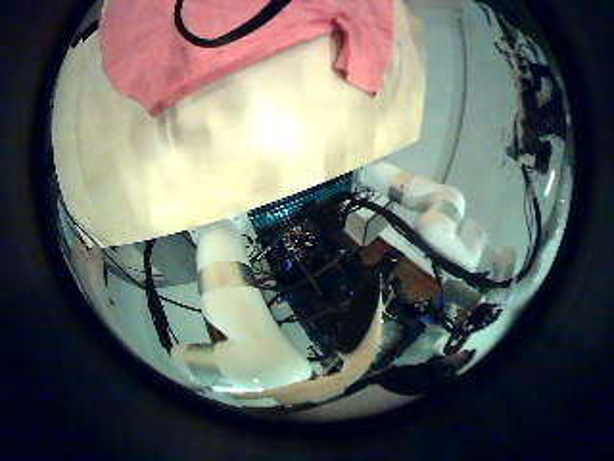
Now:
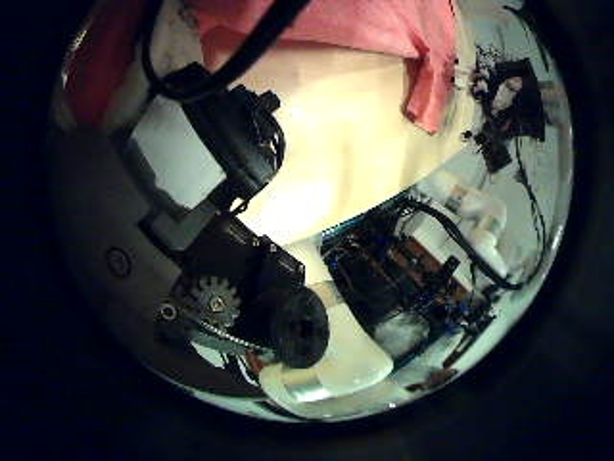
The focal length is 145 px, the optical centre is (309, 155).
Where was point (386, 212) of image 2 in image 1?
[326, 205]
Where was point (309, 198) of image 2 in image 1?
[212, 174]
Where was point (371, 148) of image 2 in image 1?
[270, 128]
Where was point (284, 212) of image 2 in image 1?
[191, 185]
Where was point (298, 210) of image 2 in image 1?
[203, 185]
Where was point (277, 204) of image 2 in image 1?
[183, 176]
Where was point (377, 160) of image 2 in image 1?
[280, 140]
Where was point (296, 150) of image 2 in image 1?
[192, 126]
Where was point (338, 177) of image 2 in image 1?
[237, 154]
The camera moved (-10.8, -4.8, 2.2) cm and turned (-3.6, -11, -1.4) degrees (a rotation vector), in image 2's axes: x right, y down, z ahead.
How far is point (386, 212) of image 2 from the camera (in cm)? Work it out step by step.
Match in image 1: (326, 205)
Lens distortion: too large to triangulate
Depth by eye ≈ 40.1 cm
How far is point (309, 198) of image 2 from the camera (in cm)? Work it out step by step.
Match in image 1: (212, 174)
Lens distortion: too large to triangulate
Depth by eye ≈ 19.6 cm
